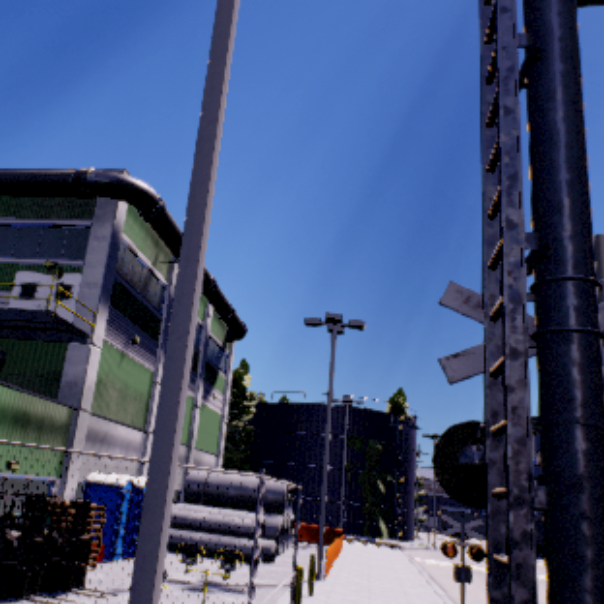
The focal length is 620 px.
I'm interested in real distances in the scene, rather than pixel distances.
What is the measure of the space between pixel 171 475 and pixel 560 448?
2.80 meters

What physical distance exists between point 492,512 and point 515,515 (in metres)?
0.78

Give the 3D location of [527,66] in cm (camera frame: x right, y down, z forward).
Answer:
(194, -208, 570)

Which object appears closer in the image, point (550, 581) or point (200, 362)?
point (550, 581)

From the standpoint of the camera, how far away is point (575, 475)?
15.0 ft

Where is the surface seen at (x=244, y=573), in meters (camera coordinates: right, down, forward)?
(-2.28, 10.22, 23.50)

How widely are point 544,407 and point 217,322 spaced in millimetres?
39141

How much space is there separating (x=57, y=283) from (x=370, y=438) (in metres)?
45.6

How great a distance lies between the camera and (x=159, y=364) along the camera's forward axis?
101 ft

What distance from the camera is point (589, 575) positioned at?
4.37 m

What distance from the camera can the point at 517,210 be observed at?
16.3ft

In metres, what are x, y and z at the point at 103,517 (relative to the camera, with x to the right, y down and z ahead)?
(-6.62, 7.12, 19.95)

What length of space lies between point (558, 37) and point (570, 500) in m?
3.82

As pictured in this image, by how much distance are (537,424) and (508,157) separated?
2.07 metres

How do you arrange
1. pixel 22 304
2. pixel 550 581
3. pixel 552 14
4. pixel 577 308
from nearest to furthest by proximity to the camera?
pixel 550 581 → pixel 577 308 → pixel 552 14 → pixel 22 304

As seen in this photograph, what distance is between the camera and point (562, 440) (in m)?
4.67

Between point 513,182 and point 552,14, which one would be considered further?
point 552,14

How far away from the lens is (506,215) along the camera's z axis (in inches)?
196

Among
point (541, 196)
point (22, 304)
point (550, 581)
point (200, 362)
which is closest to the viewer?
point (550, 581)

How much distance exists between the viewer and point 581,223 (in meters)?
5.13

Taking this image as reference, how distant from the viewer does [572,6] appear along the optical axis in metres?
5.78

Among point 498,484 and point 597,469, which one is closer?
point 597,469

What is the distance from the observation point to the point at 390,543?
55.1 m
